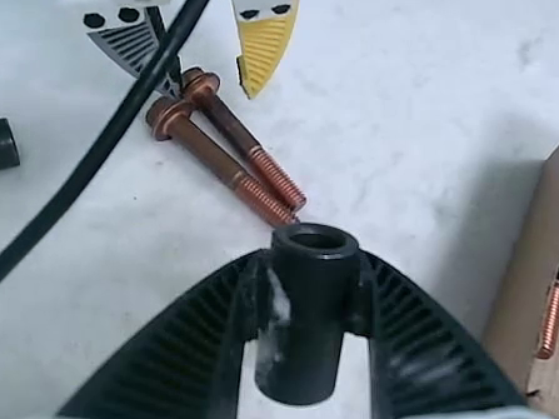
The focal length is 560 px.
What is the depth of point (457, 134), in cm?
27.4
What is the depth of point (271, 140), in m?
0.24
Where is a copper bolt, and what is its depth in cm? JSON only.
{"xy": [201, 85], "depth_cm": 23.3}
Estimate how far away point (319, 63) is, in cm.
28.1
